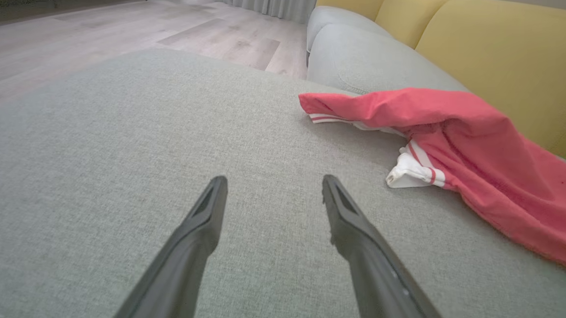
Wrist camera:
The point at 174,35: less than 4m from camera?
Yes
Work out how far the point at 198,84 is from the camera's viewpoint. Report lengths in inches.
13.2
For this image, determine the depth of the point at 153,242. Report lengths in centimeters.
16.1
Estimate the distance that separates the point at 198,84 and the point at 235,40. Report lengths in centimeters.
186.8
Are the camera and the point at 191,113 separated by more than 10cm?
Yes
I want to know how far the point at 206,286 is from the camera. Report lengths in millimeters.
151
